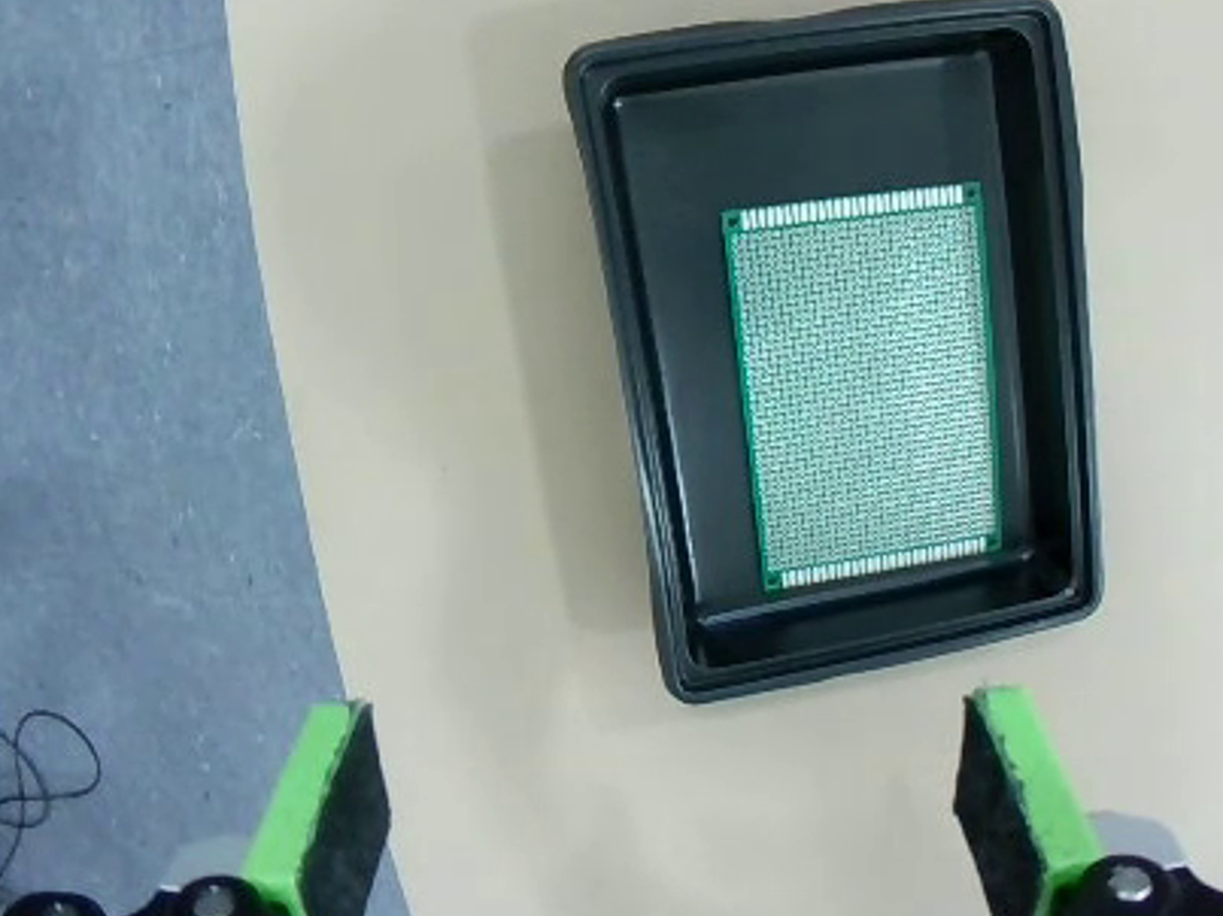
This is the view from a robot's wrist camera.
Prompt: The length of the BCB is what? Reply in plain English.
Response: Somewhere around 11.7 cm.

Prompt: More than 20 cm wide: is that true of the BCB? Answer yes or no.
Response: no

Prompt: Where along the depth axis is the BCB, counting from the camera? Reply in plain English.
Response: Looks like 32.7 cm.

